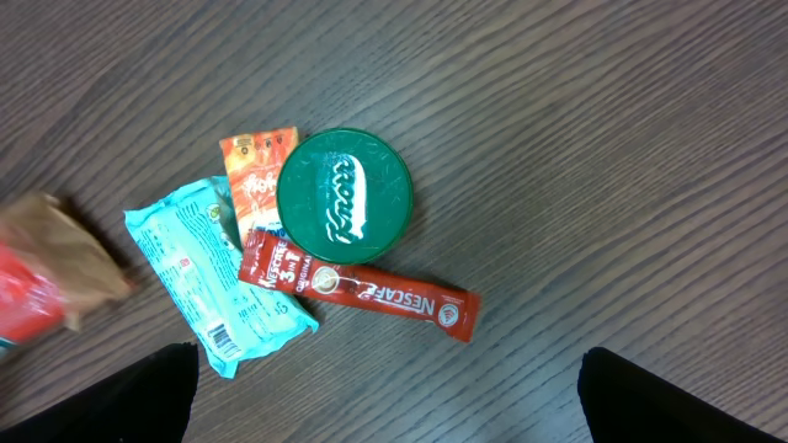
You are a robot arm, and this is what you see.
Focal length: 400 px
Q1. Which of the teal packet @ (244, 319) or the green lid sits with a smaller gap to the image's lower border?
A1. the teal packet

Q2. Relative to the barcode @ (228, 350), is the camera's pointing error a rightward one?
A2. yes

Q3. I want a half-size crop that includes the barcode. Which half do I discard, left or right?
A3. right

